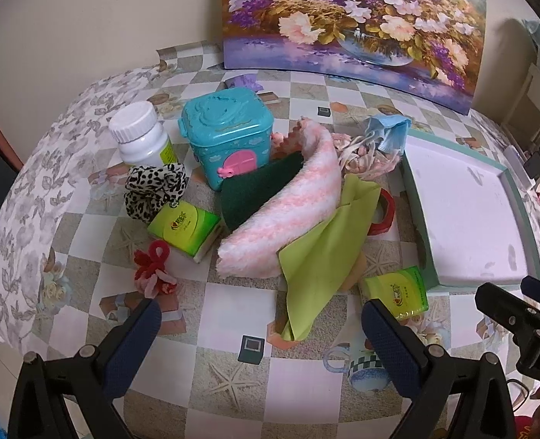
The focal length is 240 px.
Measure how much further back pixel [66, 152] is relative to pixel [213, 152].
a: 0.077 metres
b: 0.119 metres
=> b
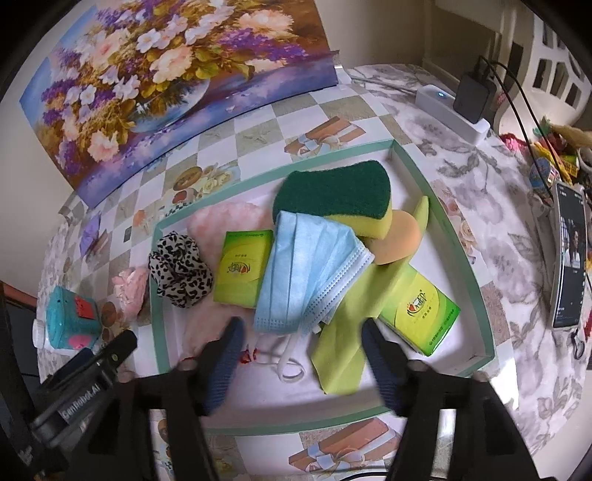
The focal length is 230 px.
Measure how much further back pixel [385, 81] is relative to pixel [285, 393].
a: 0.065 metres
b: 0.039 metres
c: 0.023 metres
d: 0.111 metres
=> d
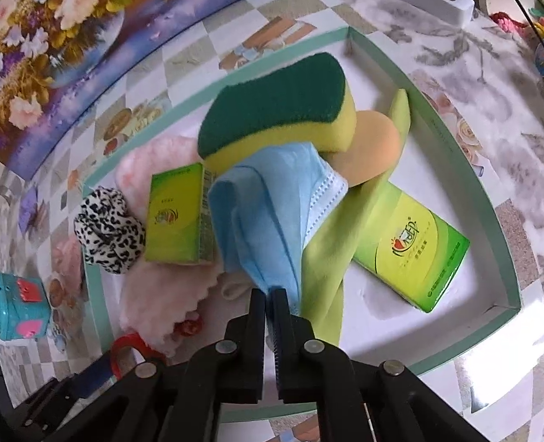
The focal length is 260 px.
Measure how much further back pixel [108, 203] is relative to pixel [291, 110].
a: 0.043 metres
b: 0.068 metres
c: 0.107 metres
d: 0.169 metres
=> a
